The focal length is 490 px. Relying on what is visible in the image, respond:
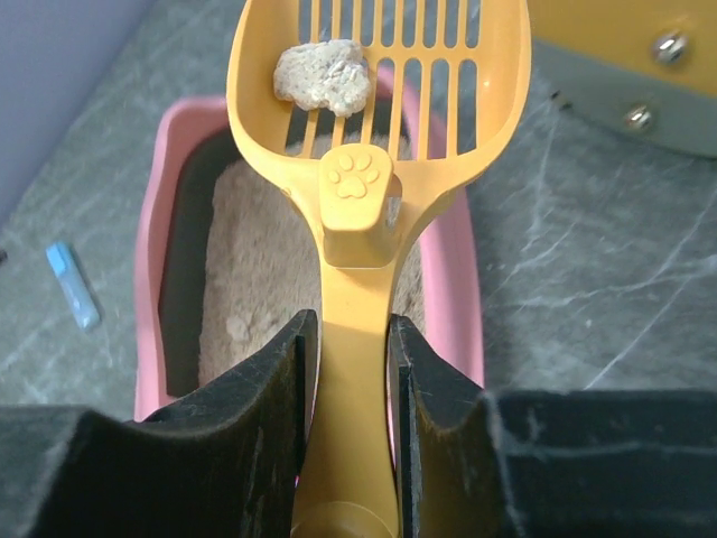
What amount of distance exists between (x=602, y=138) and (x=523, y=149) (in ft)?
0.229

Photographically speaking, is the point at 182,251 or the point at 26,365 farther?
the point at 26,365

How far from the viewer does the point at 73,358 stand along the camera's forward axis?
1.724ft

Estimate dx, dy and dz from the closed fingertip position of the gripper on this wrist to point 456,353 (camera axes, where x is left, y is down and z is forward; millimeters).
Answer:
(-68, 40, 185)

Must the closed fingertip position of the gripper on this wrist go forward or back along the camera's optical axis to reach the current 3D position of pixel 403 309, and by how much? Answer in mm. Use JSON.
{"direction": "forward", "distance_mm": 273}

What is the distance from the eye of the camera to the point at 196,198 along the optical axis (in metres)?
0.482

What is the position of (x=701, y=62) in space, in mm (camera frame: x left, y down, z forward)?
(-222, -134, 303)

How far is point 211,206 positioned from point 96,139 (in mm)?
238

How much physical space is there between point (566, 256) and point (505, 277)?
0.178 feet

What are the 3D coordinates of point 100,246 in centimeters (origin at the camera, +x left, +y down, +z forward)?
(29.6, -2.6, 56.5)

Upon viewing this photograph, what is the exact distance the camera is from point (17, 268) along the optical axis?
0.592 meters

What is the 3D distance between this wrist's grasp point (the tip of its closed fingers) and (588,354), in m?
0.302

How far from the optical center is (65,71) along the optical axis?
0.636 metres

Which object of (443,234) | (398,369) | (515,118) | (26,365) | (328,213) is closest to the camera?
(398,369)

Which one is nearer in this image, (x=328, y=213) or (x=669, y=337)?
(x=328, y=213)

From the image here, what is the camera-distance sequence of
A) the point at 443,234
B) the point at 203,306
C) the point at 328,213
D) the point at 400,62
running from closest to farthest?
the point at 328,213 < the point at 400,62 < the point at 443,234 < the point at 203,306

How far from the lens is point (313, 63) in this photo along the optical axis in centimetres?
18.5

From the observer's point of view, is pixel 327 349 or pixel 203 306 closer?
pixel 327 349

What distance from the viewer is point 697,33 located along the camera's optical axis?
11.37 inches

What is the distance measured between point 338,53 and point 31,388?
0.528 metres

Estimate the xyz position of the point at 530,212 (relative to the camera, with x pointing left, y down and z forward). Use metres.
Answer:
(-0.155, -0.051, 0.433)

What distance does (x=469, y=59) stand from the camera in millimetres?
192

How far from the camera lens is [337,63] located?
18.4 centimetres

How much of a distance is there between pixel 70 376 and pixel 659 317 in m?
0.566

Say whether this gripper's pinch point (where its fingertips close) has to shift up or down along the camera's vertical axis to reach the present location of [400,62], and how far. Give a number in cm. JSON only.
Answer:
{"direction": "up", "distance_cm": 9.8}

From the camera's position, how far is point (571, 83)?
15.56 inches

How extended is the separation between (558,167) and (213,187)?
0.341 metres
